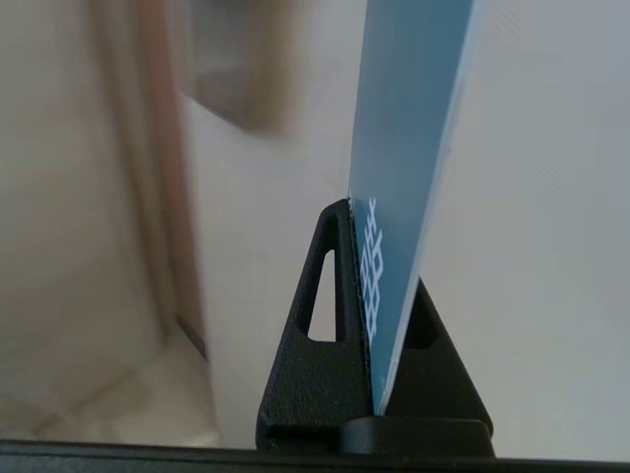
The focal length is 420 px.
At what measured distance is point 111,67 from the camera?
62.0 centimetres

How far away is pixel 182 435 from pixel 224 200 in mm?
759

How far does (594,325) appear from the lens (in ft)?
0.667

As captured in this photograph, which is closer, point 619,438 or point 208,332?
point 619,438

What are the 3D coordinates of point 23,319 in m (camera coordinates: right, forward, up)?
(-0.518, 0.735, -0.147)

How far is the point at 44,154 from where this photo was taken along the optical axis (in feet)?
2.002

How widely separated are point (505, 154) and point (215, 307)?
0.435 m

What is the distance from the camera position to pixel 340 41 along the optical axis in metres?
0.218

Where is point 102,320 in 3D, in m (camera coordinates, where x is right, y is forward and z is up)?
(-0.450, 0.880, -0.177)

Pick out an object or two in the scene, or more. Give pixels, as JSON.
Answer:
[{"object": "blue sign", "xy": [399, 198]}]

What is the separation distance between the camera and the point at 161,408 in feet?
3.198

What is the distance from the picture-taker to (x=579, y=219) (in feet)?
0.602

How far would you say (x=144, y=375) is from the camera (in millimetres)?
1026

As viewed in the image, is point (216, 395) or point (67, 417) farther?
point (67, 417)

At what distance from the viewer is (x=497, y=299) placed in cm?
23.5

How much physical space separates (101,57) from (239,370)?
19.29 inches

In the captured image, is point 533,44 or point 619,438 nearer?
point 533,44

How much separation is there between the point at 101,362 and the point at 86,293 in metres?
0.229
